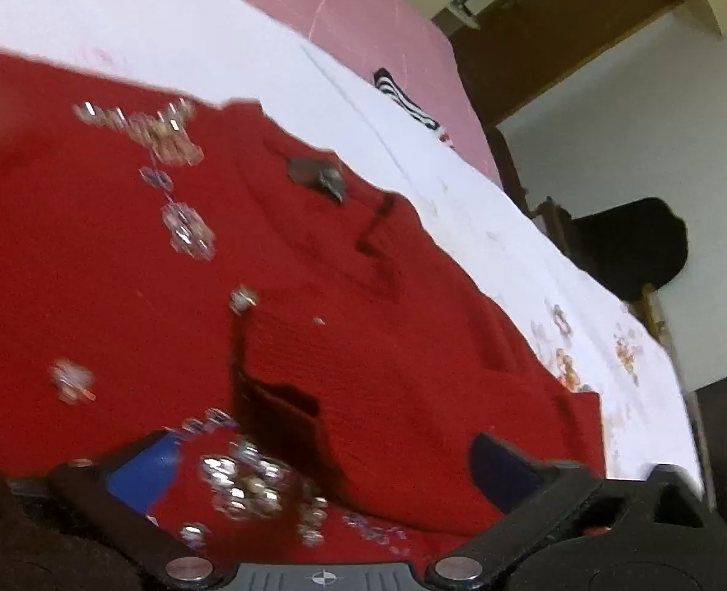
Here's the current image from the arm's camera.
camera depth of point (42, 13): 7.0in
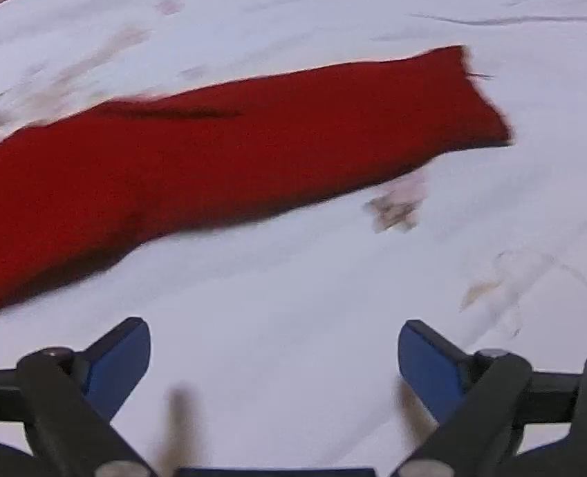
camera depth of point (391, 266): 7.7in
